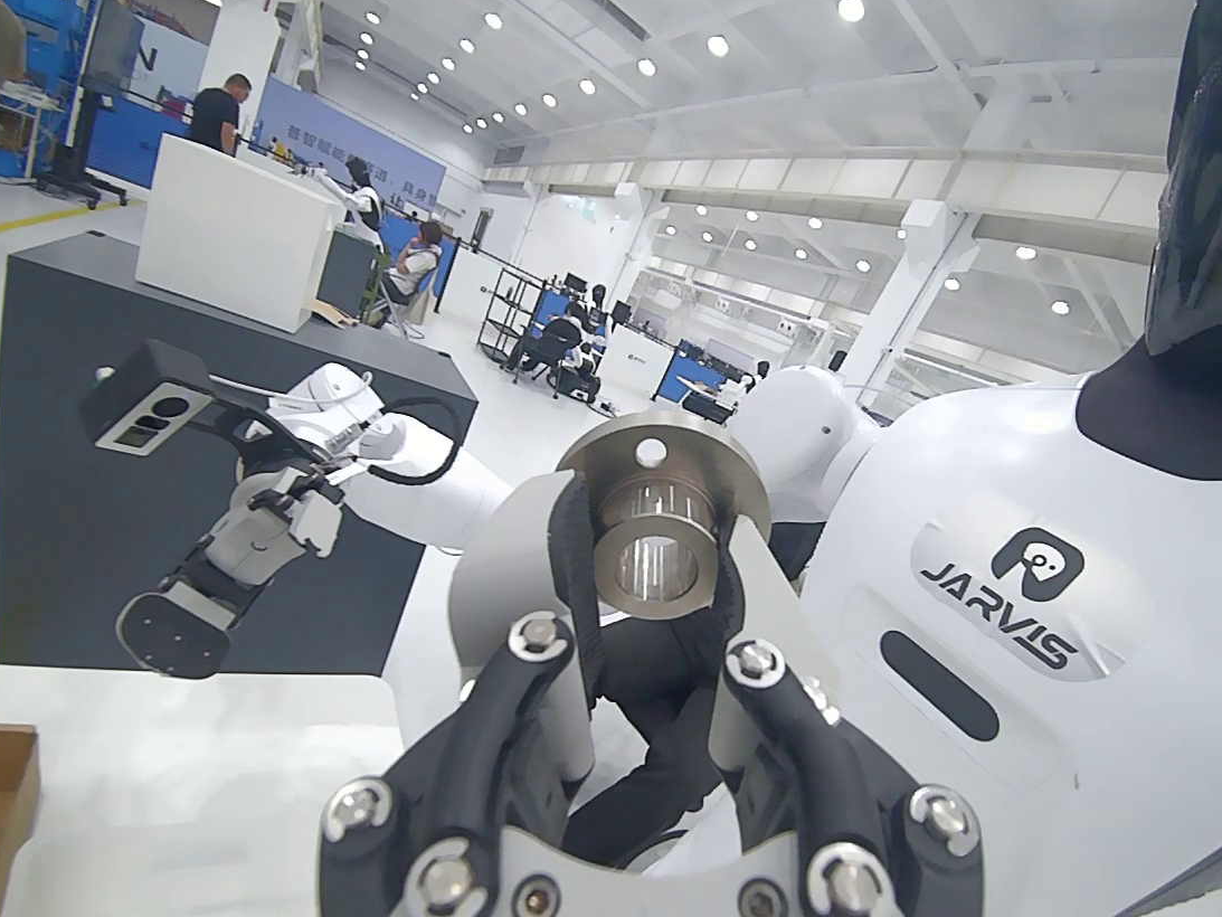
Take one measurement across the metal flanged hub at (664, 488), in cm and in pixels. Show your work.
Actual size ≈ 5.1 cm
Edges: (641, 413), (702, 607)
Size in the image = √((702 − 641)² + (607 − 413)²) = 203 px
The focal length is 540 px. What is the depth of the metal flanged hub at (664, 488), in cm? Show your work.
Depth = focal length × actual size / size in the image = 540 × 5.1 / 203 = 13.6 cm
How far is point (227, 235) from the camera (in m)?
0.839
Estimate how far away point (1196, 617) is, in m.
0.202
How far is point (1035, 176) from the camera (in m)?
4.101
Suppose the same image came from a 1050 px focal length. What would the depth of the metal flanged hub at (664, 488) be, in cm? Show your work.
Depth = focal length × actual size / size in the image = 1050 × 5.1 / 203 = 26.4 cm
